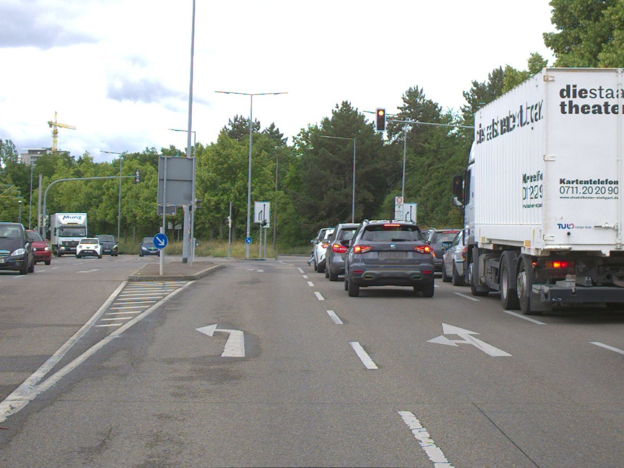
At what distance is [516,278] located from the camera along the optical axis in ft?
76.0

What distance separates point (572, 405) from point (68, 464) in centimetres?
456

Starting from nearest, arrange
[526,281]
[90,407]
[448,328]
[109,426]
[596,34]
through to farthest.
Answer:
[109,426] < [90,407] < [448,328] < [526,281] < [596,34]

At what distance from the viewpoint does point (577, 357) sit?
1482 centimetres

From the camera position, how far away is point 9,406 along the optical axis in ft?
34.5

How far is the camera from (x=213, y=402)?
1098cm

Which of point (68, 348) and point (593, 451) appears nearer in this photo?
point (593, 451)

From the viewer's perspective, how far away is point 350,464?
8310mm

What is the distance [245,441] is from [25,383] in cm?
373

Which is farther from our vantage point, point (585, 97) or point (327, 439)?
point (585, 97)

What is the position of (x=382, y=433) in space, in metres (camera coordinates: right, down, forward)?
(0.50, 1.40, 9.42)

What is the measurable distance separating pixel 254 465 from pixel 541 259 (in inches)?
537

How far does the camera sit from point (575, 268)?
64.3ft

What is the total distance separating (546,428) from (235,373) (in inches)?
168

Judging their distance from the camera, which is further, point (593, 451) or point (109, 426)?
point (109, 426)

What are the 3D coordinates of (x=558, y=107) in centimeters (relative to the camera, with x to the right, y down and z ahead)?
(351, -180, 1906)

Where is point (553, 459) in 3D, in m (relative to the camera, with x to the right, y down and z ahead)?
(1.52, 1.41, 8.44)

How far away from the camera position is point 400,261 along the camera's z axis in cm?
2586

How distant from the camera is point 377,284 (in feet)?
87.5

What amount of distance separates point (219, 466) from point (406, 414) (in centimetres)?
251

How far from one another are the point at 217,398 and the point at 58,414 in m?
1.57

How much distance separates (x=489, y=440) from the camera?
9.10 m

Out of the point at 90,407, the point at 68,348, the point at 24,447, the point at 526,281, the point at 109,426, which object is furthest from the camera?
the point at 526,281
